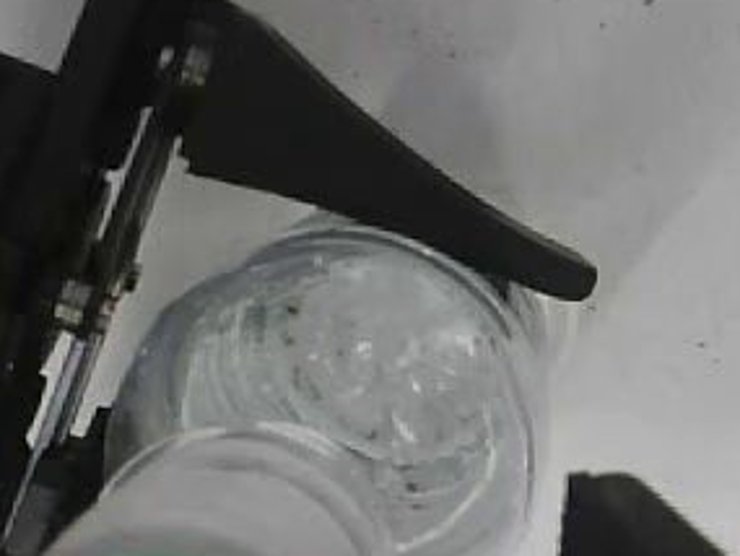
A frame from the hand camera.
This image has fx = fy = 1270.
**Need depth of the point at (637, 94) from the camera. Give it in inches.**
10.1

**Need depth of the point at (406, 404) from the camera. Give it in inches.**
6.5

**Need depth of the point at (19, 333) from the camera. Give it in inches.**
6.7

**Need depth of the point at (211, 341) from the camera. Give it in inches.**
6.4

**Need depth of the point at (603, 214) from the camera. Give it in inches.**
10.2

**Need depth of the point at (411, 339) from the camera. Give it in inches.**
6.5

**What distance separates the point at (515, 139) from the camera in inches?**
10.3

